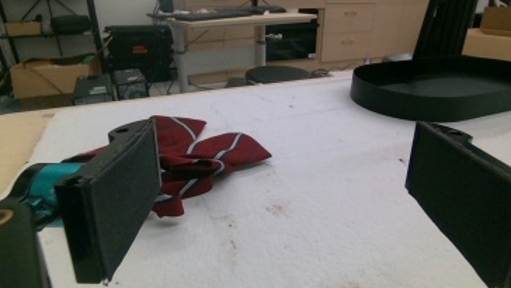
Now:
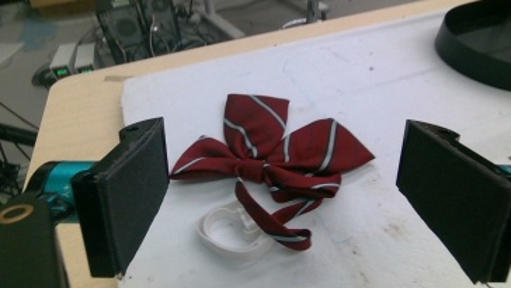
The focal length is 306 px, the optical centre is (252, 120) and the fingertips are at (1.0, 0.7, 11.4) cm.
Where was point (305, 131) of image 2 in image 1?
[212, 139]
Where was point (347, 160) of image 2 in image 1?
[243, 156]
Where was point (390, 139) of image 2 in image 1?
[294, 148]
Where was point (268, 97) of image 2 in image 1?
[187, 118]
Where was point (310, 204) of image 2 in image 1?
[193, 183]
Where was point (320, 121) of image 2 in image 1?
[229, 133]
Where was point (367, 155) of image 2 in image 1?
[264, 153]
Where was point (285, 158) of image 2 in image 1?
[185, 155]
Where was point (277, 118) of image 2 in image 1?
[189, 131]
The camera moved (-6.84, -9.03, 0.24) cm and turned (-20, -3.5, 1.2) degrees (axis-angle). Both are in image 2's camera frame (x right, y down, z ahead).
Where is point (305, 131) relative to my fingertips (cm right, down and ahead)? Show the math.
In image 1: (212, 139)
Lens distortion: small
With the camera's turn undone = (212, 139) rotated by (20, 3.5, -1.2) degrees = (229, 31)
Shift in y = 31 - 131 = -100 px
Pixels from centre = 31 - 120 = -89 px
Depth = (focal length · move down - pixels from centre · move ahead) / shift = (306 · (-9.03) - (-89) · 0.24) / (-100) = (-2763.18 - (-21.36)) / (-100) = -2741.82 / (-100) = 27.4 cm
Right of the camera = (x - centre x) · depth / focal length = (305 - 252) · 27.4 / 306 = 4.7 cm
Down from the camera = (y - centre y) · depth / focal length = (131 - 120) · 27.4 / 306 = 1.0 cm
Offset = (right, down, depth) - fingertips = (4.7, 1.0, 27.4) - (1.0, 0.7, 11.4) = (3.7, 0.3, 16.0) cm
Between the fingers? no
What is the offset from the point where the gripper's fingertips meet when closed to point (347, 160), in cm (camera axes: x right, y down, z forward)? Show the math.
In image 1: (243, 156)
Lens distortion: small
With the camera's turn undone = (243, 156) rotated by (20, 3.5, -1.2) degrees = (262, 48)
Shift in y = 48 - 160 = -112 px
Pixels from centre = 48 - 120 = -72 px
Depth = (focal length · move down - pixels from centre · move ahead) / shift = (306 · (-9.03) - (-72) · 0.24) / (-112) = (-2763.18 - (-17.28)) / (-112) = -2745.9 / (-112) = 24.5 cm
Right of the camera = (x - centre x) · depth / focal length = (347 - 252) · 24.5 / 306 = 7.6 cm
Down from the camera = (y - centre y) · depth / focal length = (160 - 120) · 24.5 / 306 = 3.2 cm
Offset = (right, down, depth) - fingertips = (7.6, 3.2, 24.5) - (1.0, 0.7, 11.4) = (6.6, 2.5, 13.1) cm
Between the fingers? no
